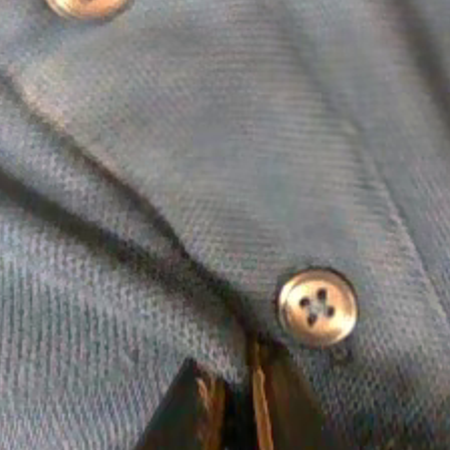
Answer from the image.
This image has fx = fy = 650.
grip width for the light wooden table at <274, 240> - light wooden table not visible
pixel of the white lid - no white lid in this image
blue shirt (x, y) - <215, 115>
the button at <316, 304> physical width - 1.2 centimetres
